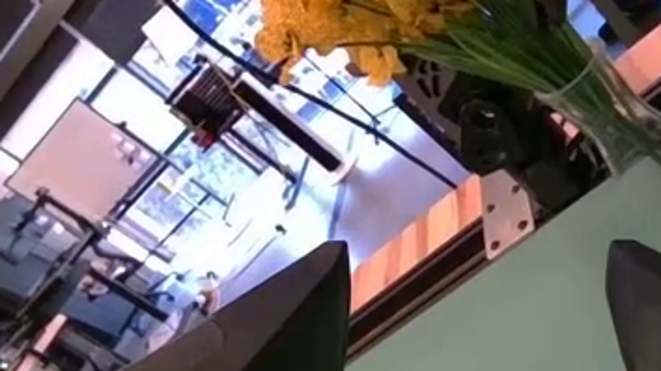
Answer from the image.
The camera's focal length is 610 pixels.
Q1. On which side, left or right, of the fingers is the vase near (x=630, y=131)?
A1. Right.

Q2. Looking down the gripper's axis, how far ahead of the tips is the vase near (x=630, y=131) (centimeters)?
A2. Approx. 23.5 centimeters.

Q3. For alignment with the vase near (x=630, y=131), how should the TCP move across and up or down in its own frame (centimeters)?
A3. Right by 10.7 centimeters, down by 4.4 centimeters.

